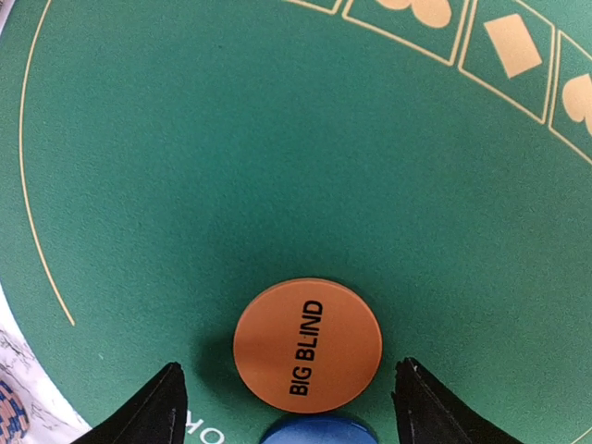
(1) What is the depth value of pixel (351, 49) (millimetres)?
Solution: Approx. 96 mm
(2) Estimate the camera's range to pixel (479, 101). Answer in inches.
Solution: Approx. 3.7 in
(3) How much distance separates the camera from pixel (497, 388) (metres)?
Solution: Approx. 0.098 m
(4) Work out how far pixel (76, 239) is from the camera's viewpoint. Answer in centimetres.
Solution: Approx. 10.2 cm
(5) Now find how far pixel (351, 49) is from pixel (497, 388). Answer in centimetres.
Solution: Approx. 14.1 cm
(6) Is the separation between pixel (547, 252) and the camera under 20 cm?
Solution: Yes
